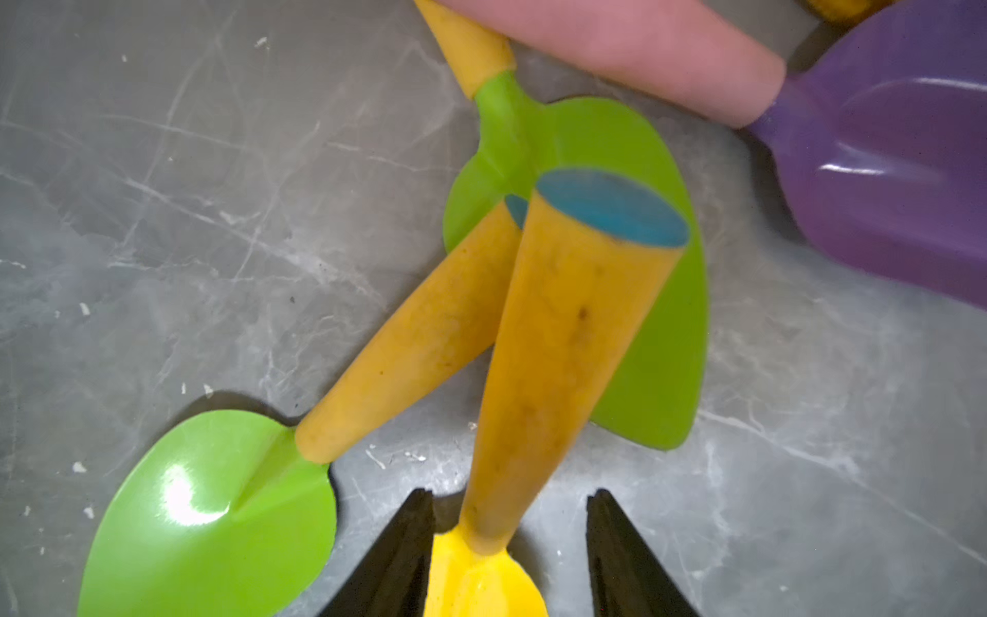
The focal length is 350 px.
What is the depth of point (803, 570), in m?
0.124
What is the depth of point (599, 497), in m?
0.090
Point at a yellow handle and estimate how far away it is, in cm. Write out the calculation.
Position in the image: (440, 328)
Endpoints: (390, 317), (451, 375)
Span in pixels = √((451 − 390)² + (375 − 317)²) = 84 px
True span ≈ 2.3 cm
Distance = focal length × true span / span in pixels = 350 × 2.3 / 84 = 9.6 cm
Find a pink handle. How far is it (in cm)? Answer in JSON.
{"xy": [666, 48], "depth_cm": 8.2}
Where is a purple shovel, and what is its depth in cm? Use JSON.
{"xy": [872, 127], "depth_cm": 9.7}
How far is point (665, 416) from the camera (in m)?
0.103
